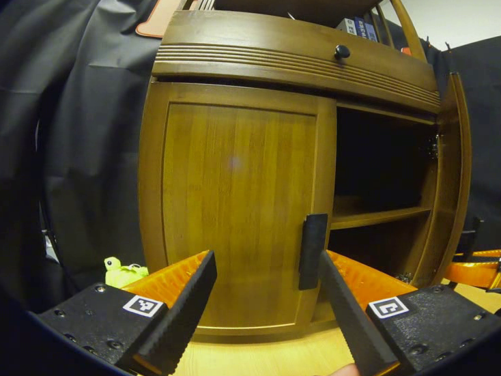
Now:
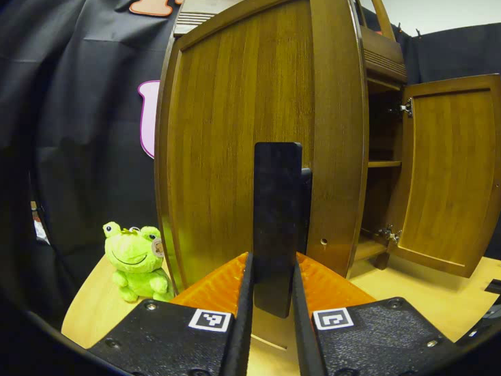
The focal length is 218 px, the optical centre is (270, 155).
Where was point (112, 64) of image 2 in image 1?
[119, 92]
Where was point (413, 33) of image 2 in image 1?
[442, 46]
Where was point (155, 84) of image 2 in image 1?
hidden
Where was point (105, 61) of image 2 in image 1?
[111, 89]
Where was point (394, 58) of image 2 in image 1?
[426, 83]
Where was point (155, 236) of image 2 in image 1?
hidden
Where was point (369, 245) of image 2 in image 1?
hidden
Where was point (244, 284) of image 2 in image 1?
on the gripper
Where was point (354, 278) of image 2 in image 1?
hidden
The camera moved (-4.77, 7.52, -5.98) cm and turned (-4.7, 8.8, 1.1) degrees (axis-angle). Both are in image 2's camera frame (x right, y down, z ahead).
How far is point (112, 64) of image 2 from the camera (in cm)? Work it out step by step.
In image 1: (119, 92)
Lens distortion: too large to triangulate
Estimated depth: about 48.6 cm
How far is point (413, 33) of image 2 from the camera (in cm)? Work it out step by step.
In image 1: (442, 46)
Lens distortion: too large to triangulate
Estimated depth: about 102.3 cm
